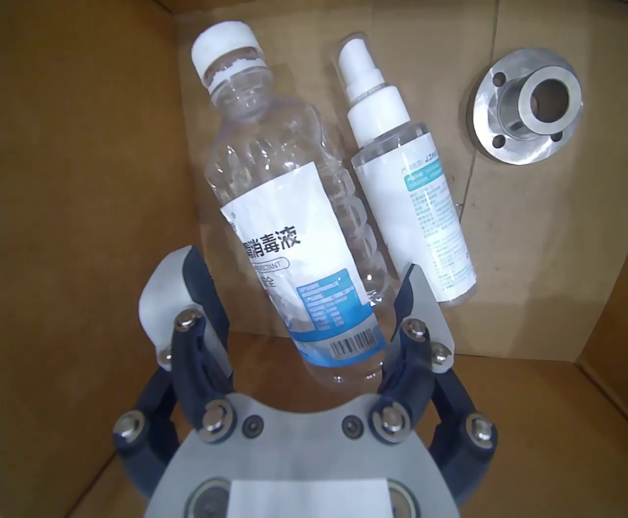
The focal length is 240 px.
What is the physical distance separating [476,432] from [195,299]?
10.3 centimetres

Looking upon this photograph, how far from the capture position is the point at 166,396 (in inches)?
2.89

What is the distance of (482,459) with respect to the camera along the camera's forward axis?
0.192ft

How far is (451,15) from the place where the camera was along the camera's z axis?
132 millimetres

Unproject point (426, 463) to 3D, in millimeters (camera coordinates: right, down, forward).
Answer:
(29, 48, 53)

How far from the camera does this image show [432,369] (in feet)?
0.247

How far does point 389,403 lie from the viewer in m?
0.060

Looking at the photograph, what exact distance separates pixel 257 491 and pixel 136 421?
0.141 ft

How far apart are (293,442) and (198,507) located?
0.96 inches

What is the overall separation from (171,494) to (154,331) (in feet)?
0.168

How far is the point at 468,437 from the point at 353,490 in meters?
0.039

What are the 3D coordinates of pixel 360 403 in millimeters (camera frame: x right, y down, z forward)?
(15, 38, 62)

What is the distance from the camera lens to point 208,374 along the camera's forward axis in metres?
0.075

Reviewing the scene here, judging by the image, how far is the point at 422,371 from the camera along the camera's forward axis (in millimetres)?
72

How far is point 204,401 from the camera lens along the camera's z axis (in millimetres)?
63

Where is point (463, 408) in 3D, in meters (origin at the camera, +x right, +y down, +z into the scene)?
(0.049, 0.046, 0.070)

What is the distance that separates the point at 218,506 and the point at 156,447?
0.027m

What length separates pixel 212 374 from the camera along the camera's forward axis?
0.077 metres
